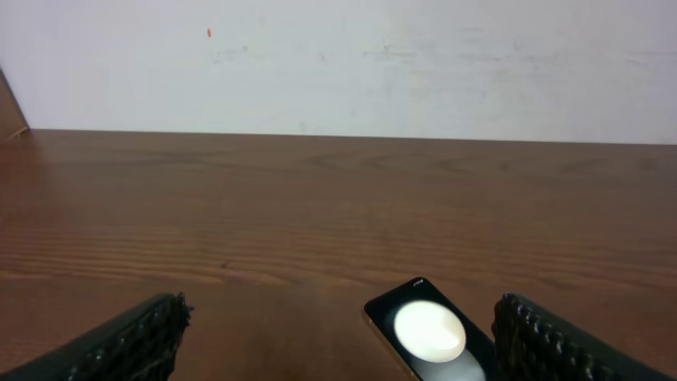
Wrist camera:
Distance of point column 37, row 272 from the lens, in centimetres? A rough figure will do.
about 32 centimetres
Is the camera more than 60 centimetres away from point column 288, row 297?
no
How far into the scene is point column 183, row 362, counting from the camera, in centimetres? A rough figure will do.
about 25 centimetres
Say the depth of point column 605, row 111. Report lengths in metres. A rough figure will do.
about 0.60 metres
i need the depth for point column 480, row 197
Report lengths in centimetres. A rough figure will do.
about 46 centimetres
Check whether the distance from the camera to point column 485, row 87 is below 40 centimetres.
no
